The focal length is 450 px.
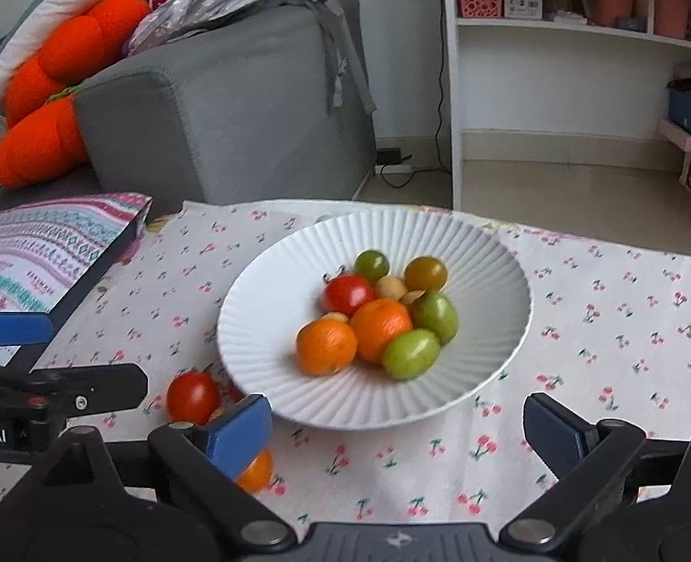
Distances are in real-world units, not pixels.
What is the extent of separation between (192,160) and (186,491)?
1.613ft

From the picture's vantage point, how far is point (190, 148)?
0.492 meters

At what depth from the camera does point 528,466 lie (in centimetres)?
22.9

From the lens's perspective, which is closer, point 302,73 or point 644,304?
point 644,304

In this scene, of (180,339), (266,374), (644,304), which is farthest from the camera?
(180,339)

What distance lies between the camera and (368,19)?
1094 mm

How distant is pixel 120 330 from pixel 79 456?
1.147 feet

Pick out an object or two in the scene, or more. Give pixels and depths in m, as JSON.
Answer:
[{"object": "ribbed white plate", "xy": [279, 368], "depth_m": 0.285}]

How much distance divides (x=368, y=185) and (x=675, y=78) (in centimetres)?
98.1

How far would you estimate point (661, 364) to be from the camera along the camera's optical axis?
259 millimetres

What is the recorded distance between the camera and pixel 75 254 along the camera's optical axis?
0.443 meters

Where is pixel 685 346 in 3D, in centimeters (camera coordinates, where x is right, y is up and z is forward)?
(25.1, -4.8, 26.6)

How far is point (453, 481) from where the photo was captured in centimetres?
23.2

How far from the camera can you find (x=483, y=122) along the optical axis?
1257 mm

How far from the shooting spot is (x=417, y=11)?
1.047m

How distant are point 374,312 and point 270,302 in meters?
0.088

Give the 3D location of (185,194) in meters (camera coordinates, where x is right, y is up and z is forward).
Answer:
(-0.199, 0.107, 0.531)

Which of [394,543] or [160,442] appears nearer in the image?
[394,543]
